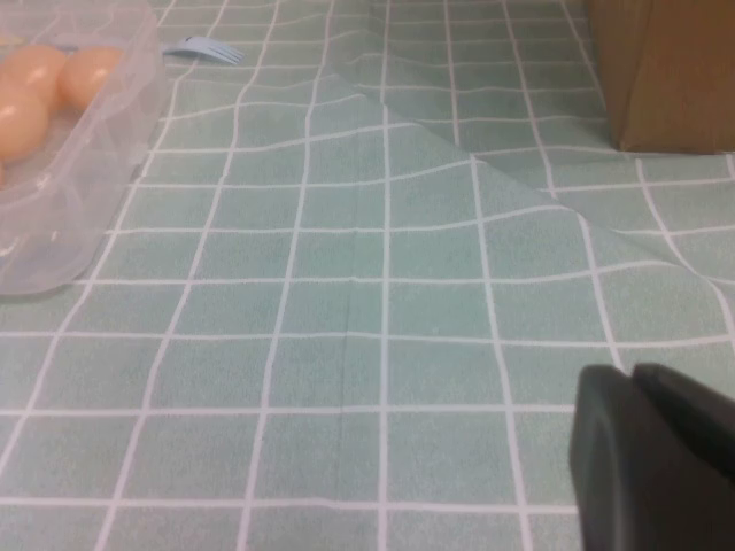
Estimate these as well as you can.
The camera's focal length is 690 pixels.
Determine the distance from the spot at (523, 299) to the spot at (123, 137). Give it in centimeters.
23.8 cm
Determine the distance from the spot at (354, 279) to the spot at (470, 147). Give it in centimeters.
12.8 cm
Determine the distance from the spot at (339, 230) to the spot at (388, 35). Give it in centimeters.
22.8 cm
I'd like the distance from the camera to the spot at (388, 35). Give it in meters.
0.517 m
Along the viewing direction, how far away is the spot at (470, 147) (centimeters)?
40.2 cm
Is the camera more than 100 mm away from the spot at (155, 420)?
yes
